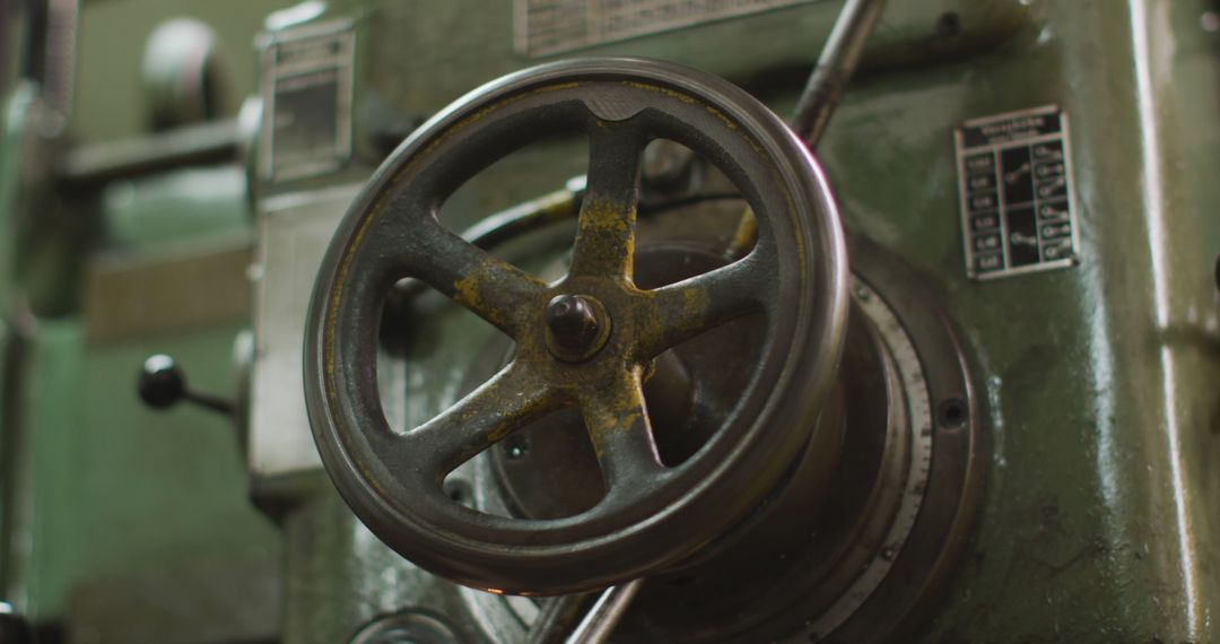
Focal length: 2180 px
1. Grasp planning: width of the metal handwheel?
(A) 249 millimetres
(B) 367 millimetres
(A) 249 millimetres
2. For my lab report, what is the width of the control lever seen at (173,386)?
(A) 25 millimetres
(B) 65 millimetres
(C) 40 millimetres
(A) 25 millimetres
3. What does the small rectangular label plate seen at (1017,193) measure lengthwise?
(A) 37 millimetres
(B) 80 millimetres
(B) 80 millimetres
